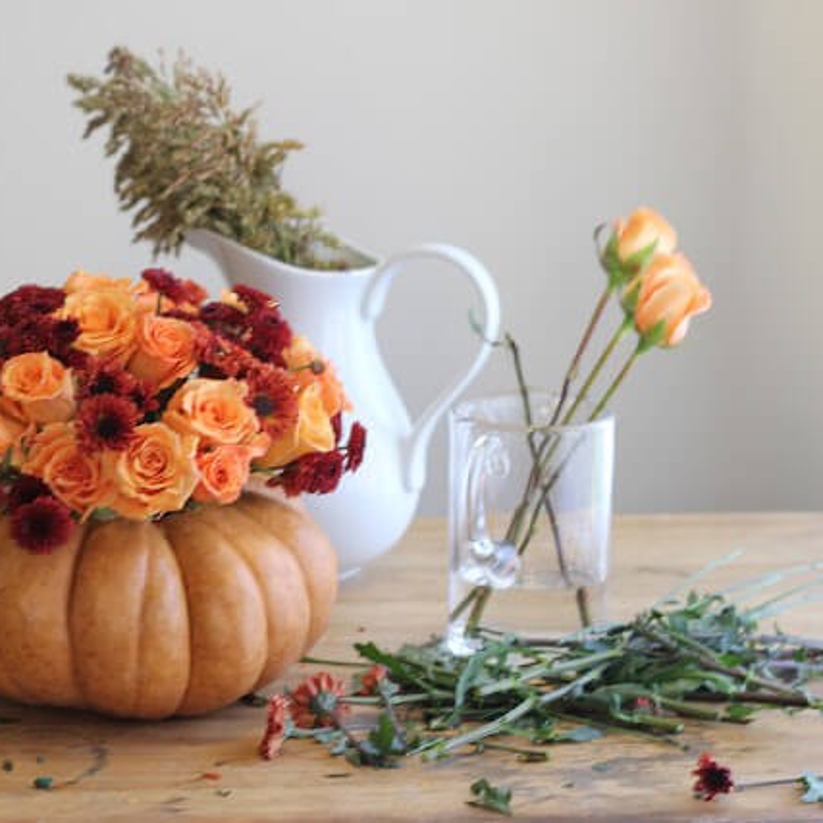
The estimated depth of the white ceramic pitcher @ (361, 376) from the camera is 1.533 m.
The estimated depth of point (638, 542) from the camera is 1.663 m.
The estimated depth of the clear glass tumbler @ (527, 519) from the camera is 1.380 m.
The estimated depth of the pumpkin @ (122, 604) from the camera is 1.264 m.
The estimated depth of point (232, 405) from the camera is 1.258 m.
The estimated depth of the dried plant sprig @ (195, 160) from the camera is 1.492 m.
